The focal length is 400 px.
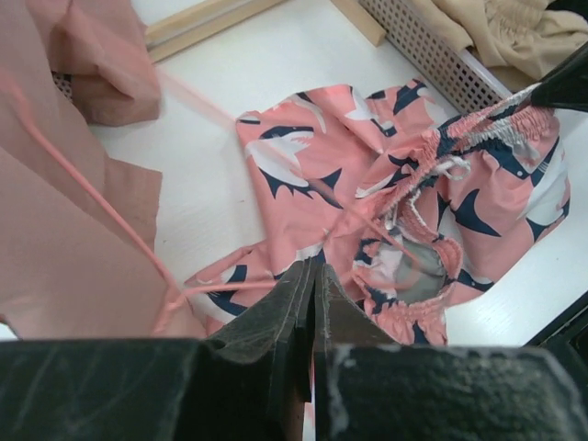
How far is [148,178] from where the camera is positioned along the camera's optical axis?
446 millimetres

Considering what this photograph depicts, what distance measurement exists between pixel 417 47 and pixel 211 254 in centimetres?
36.2

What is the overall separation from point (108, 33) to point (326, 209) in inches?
11.27

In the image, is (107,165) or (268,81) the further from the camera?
(268,81)

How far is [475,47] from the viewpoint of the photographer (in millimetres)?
421

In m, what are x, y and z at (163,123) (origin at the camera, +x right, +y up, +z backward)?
(-0.150, 0.112, -0.475)

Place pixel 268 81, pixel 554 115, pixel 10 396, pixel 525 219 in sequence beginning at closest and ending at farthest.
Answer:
pixel 10 396
pixel 554 115
pixel 525 219
pixel 268 81

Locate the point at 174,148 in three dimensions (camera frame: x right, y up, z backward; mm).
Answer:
(-135, 82, -466)

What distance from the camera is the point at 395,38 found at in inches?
20.71

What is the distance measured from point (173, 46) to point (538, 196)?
17.30 inches

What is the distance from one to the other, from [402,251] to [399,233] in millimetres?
18

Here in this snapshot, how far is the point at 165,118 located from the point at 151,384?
19.04 inches

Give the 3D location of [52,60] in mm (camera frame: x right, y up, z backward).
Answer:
(-232, 155, -406)

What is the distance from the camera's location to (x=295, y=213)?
1.383 ft

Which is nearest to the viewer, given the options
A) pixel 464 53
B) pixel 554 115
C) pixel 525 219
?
pixel 554 115

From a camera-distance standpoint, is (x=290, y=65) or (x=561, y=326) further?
(x=290, y=65)

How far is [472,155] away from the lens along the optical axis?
0.321 metres

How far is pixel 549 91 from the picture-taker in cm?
27.2

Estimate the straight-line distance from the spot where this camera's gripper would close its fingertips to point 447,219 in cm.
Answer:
26.9

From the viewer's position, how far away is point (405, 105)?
1.651 ft

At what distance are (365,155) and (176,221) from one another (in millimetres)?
222

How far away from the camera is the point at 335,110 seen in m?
0.445

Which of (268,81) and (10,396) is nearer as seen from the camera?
(10,396)

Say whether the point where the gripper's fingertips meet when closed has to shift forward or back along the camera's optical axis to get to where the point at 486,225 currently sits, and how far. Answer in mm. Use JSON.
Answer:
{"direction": "forward", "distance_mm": 197}

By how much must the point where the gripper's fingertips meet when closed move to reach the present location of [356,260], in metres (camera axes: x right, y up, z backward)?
(0.055, -0.022, -0.245)

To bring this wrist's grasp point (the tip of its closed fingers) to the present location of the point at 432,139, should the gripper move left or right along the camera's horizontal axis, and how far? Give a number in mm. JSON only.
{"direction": "right", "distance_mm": 112}

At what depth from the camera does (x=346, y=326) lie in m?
0.083
